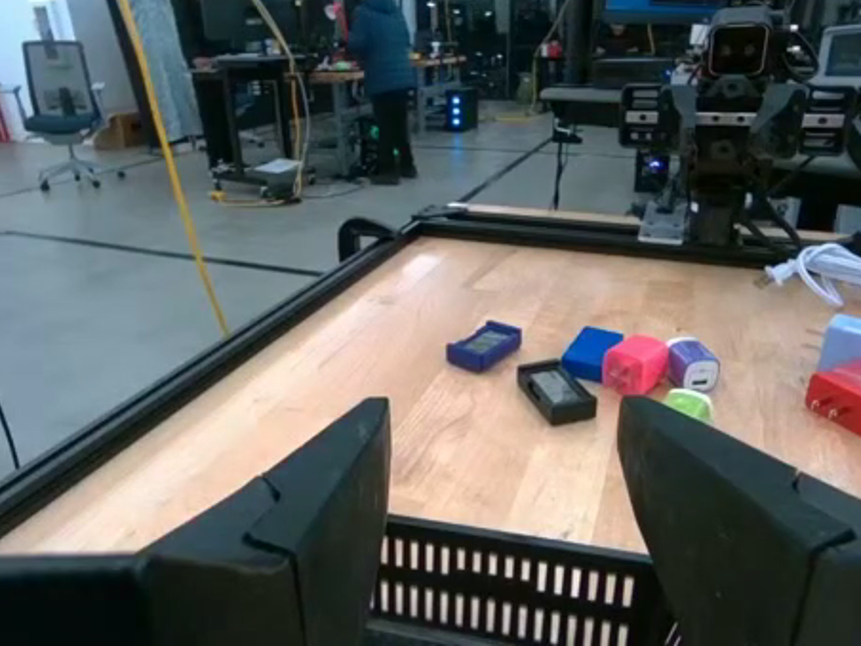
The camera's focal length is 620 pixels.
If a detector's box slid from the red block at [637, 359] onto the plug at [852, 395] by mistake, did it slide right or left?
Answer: right
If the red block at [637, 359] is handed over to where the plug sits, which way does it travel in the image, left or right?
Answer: right
